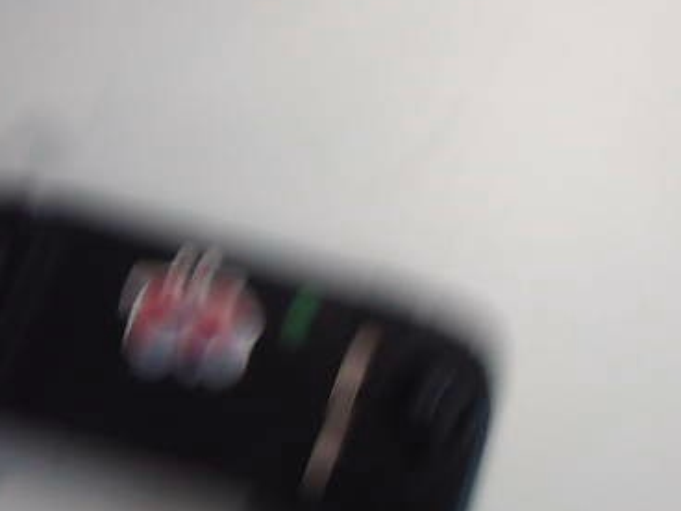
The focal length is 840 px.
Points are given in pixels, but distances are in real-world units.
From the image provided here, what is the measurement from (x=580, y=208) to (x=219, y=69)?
0.504ft

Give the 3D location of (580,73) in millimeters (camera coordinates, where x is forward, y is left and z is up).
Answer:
(320, -92, 70)

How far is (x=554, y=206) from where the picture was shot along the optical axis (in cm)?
31.2

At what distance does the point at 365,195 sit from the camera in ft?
1.08

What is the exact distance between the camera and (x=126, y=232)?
31.6 centimetres

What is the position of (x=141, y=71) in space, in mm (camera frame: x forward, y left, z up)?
(357, 79, 73)

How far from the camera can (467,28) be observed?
332mm

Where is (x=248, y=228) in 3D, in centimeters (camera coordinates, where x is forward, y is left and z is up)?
(33.5, 3.5, 1.0)

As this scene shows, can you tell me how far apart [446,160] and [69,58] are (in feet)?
0.53

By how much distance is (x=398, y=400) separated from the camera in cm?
26.6

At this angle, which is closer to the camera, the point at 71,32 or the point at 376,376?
the point at 376,376

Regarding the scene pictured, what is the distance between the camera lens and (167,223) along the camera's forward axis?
0.34 metres

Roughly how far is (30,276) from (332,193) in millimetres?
111

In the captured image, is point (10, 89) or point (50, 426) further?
point (10, 89)

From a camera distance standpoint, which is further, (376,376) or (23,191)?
(23,191)

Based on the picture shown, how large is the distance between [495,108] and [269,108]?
8.9 centimetres

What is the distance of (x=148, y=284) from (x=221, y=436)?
0.06m

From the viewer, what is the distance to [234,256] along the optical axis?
306 millimetres

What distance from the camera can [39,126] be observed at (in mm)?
361

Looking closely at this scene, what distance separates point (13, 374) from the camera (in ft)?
1.00

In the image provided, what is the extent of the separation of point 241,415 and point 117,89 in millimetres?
150
